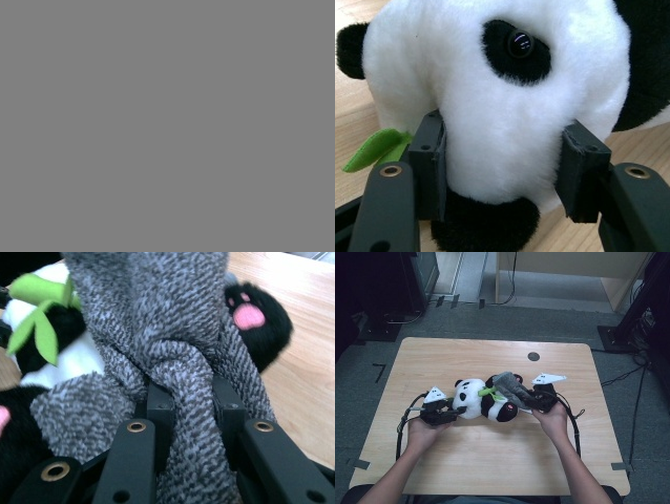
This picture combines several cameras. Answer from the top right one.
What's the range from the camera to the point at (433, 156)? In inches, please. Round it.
Approximately 3 in.
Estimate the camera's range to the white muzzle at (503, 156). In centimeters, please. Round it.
Its depth is about 10 cm.
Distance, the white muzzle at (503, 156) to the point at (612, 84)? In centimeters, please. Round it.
Straight line: 5 cm.
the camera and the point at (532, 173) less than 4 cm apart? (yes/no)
no
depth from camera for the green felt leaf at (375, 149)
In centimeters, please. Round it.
Maybe 10 cm.
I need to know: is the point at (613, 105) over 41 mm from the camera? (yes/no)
yes
